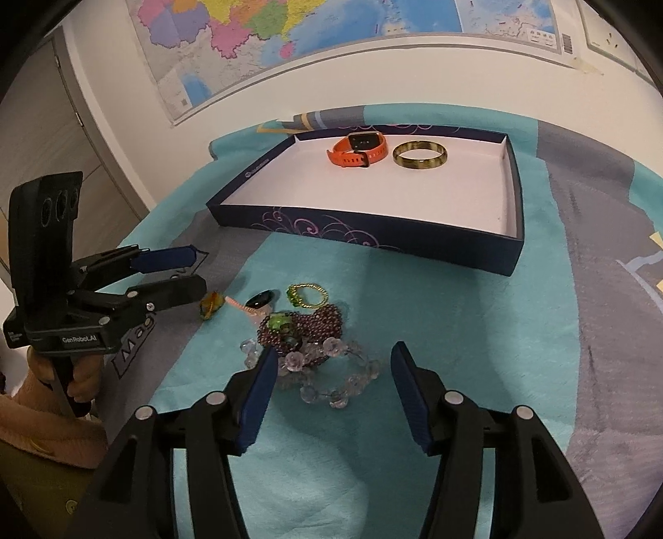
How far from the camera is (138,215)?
1.08 metres

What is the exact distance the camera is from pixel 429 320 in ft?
0.44

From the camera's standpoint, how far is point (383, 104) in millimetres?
303

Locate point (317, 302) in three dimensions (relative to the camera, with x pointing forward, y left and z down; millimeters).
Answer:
(164, 10, 10)

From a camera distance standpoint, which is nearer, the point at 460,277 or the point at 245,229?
the point at 460,277

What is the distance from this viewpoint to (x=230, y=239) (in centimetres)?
24.5

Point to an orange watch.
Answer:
[358, 149]

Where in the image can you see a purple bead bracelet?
(314, 326)

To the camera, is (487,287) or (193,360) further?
(193,360)

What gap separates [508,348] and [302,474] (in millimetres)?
123

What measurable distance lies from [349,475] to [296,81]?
0.51 m

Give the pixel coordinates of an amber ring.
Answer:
[210, 308]

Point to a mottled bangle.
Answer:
(419,155)

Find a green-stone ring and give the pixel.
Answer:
(308, 295)

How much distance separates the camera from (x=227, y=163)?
1.491 feet

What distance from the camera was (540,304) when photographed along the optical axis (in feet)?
0.38

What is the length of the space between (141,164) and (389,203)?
4.204 ft

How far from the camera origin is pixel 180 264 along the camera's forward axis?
193 mm

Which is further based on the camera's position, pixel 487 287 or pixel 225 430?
pixel 487 287

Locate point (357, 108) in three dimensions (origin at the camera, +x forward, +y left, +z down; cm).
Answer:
(32.0, -3.8, -27.4)

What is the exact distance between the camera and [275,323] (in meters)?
0.15

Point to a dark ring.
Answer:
[260,299]

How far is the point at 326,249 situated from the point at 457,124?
262 millimetres
